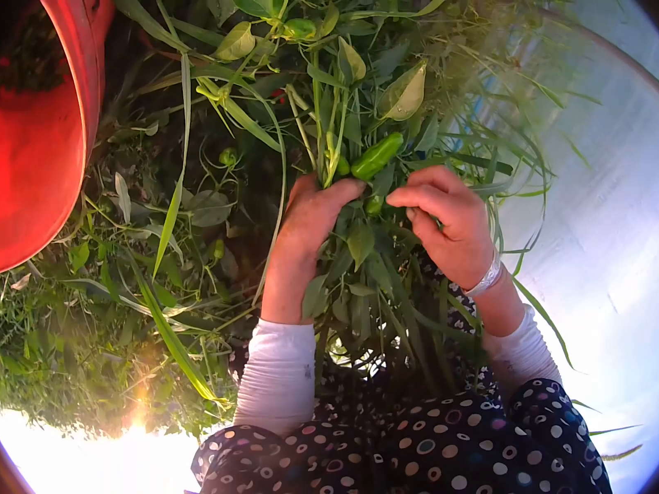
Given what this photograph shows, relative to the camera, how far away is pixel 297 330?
25.3cm

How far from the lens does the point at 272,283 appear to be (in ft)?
0.79

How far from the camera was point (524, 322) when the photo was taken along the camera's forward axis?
210mm

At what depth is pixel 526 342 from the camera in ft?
0.67

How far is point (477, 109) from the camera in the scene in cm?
47.6

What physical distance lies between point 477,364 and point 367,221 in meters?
0.27

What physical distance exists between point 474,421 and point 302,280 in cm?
20.9

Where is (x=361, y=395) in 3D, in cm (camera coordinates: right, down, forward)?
(5.1, 24.6, 36.5)

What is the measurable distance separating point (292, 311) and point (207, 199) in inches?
6.70

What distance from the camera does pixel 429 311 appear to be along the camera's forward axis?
13.92 inches

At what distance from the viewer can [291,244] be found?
23.3cm

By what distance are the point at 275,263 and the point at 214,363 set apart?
19.9cm

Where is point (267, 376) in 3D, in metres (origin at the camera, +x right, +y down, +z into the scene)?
(-0.067, 0.138, 0.241)

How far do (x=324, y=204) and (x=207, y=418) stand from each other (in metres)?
0.49

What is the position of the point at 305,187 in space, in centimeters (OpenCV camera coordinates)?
(-2.4, -5.9, 24.5)

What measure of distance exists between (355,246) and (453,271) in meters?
0.10

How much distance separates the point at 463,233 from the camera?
19.3 centimetres

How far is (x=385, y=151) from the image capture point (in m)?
0.22
